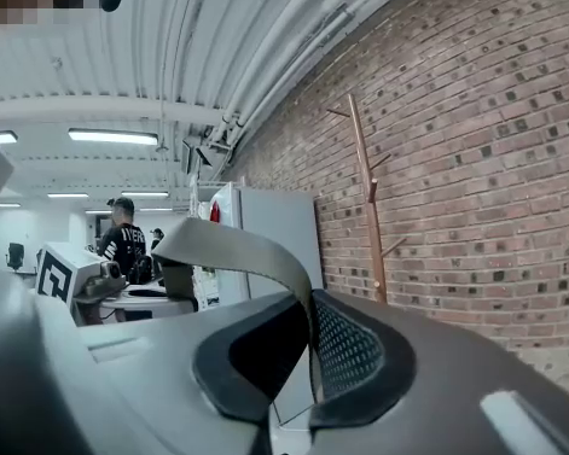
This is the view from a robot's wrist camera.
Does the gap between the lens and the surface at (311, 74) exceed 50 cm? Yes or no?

yes

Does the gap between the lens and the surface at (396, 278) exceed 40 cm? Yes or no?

yes

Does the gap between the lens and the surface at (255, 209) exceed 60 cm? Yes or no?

yes

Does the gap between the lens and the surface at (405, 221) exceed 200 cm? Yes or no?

no

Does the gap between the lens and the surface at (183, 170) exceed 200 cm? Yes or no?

yes

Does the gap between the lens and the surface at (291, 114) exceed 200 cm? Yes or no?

no

